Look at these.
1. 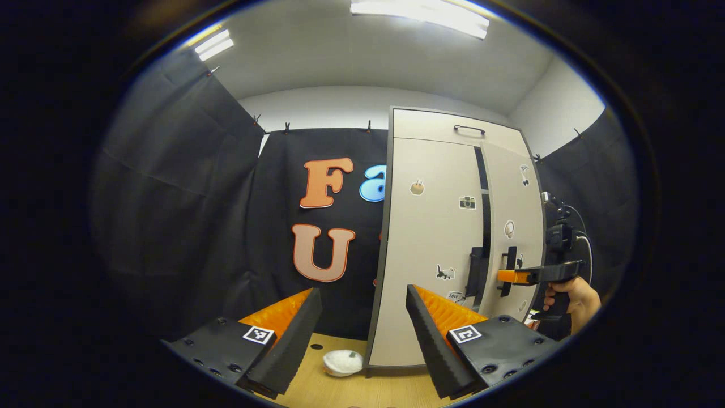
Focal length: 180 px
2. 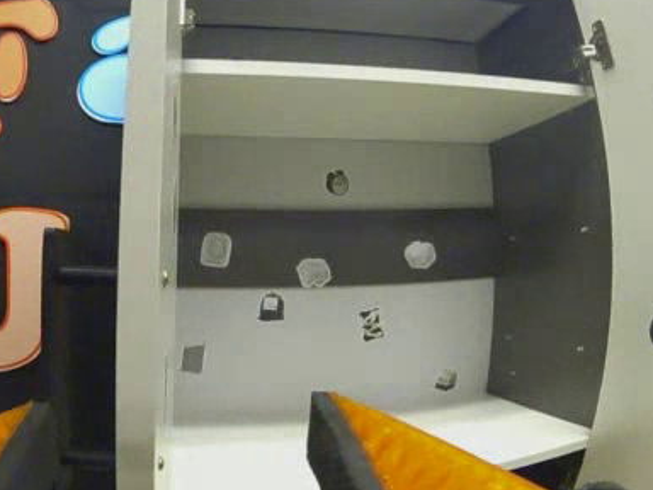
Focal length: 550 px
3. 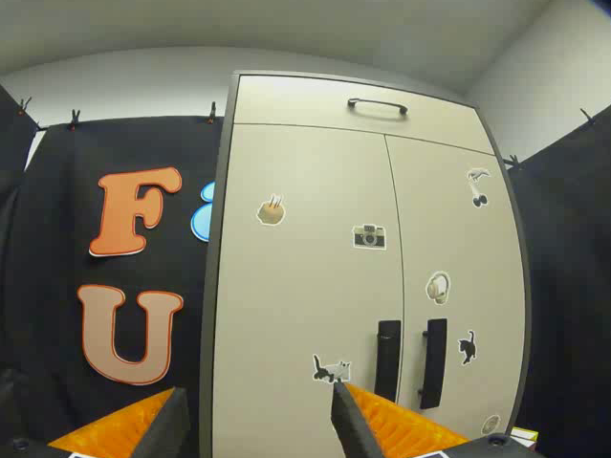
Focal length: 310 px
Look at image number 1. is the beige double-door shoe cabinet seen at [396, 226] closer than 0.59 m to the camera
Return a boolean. true
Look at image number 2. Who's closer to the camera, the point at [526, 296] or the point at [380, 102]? the point at [380, 102]
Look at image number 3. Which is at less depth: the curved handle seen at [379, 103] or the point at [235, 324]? the point at [235, 324]
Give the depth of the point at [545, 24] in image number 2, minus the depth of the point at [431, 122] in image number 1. 0.147 m
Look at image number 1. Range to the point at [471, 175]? 0.430 m
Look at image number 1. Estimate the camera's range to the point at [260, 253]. 0.797 m
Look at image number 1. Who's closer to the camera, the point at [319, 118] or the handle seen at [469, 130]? the handle seen at [469, 130]
